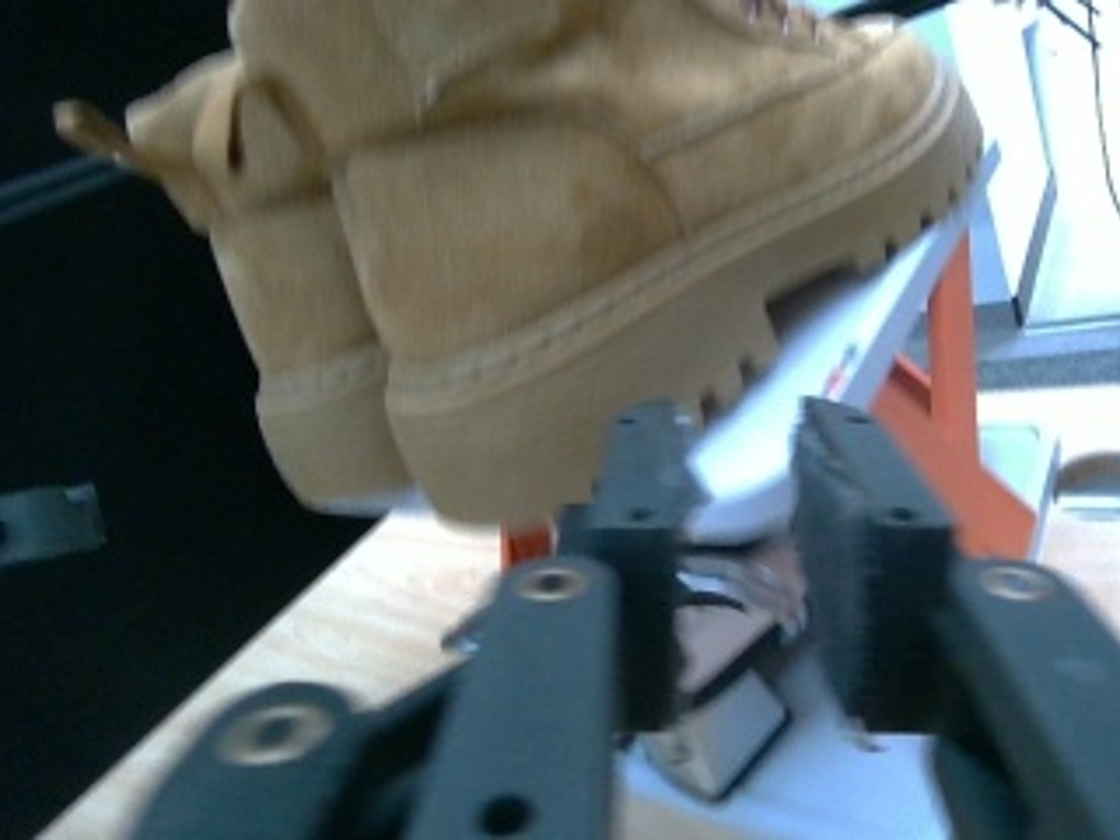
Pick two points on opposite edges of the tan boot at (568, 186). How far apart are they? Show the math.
True span ≈ 18.8 cm
Edges: (358, 272), (920, 44)
Span in the image = √((920 − 358)² + (272 − 44)²) = 606 px
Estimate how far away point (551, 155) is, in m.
0.200
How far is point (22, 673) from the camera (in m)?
1.023
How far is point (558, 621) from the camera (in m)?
0.065
